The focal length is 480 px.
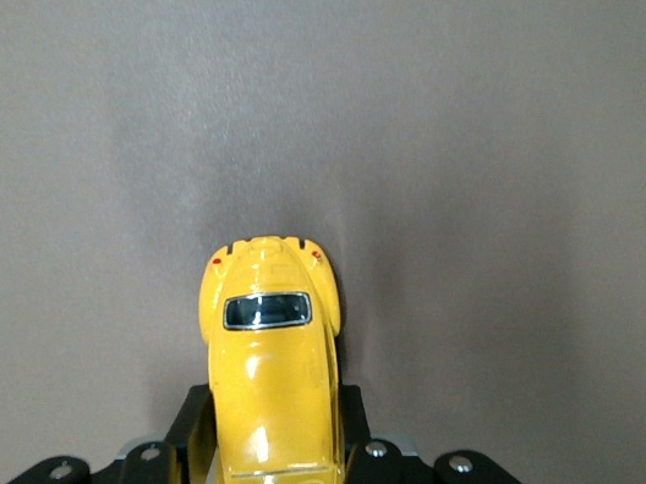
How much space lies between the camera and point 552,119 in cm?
16.9

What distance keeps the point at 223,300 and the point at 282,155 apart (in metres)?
0.057

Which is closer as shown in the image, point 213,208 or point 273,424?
point 273,424

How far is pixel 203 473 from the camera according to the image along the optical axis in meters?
0.139

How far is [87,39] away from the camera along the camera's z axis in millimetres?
165

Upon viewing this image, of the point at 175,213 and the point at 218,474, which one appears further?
the point at 175,213

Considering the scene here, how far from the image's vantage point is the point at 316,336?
0.142 meters

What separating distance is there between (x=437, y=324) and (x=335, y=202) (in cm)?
5.8

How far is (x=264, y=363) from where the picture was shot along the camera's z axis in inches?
5.40

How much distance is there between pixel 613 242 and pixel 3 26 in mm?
234

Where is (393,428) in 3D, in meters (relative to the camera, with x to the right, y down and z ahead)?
(0.026, 0.069, 0.178)

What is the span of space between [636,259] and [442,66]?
9.9 cm

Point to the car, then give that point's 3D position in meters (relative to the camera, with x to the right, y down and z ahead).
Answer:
(272,385), at (-0.015, 0.041, 0.136)

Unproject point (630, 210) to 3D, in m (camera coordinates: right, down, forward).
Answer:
(0.110, -0.011, 0.172)

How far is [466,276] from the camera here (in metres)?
0.173

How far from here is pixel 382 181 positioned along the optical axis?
170mm

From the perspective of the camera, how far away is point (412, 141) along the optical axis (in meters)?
0.169
